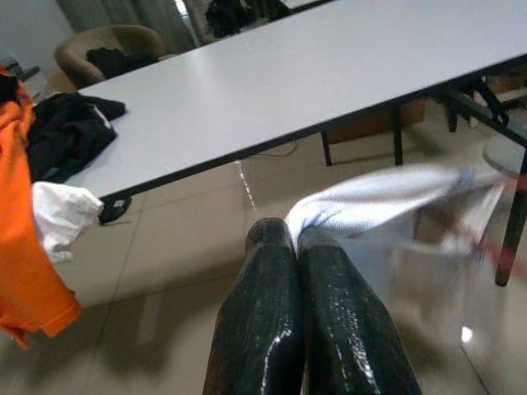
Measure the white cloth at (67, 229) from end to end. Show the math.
True span ≈ 11.1 cm
Opposite edges: (67, 186), (67, 260)
Span in the image = 260 − 186 = 74 px
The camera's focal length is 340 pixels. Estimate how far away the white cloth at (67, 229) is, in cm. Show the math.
Depth = focal length × true span ÷ span in the image = 340 × 11.1 ÷ 74 = 51.0 cm
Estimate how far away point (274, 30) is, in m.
0.890
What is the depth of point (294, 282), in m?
0.068
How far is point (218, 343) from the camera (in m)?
0.062
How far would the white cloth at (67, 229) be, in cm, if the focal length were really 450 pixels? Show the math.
Depth = focal length × true span ÷ span in the image = 450 × 11.1 ÷ 74 = 67.5 cm
